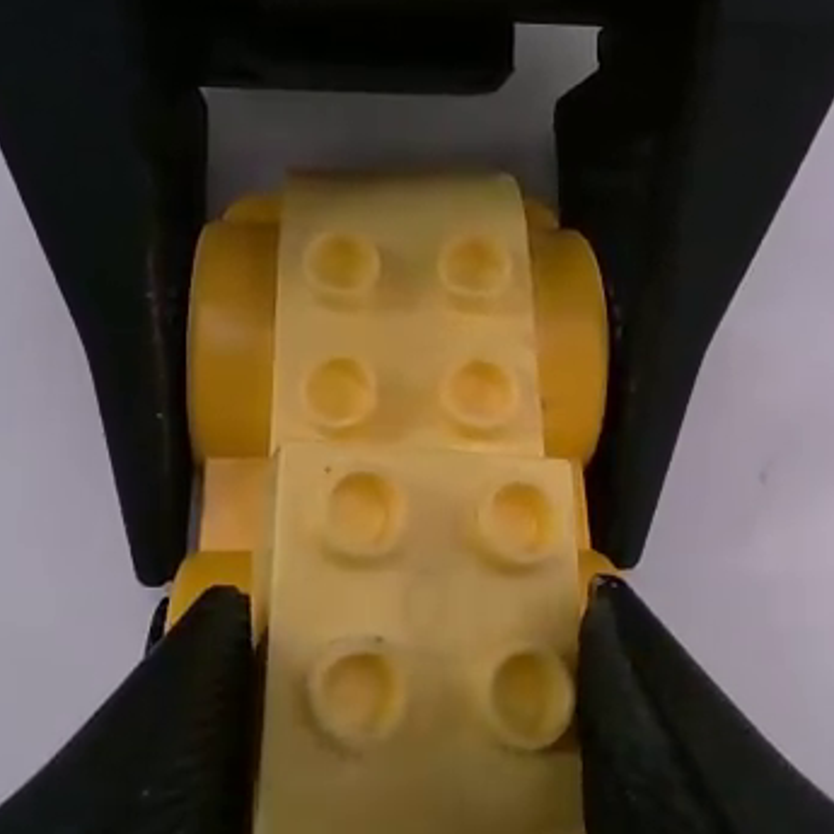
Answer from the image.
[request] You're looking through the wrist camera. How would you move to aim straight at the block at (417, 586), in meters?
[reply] For a straight-on approach to the block at (417, 586), shift the end effector 0.000 meters right and 0.007 meters up.
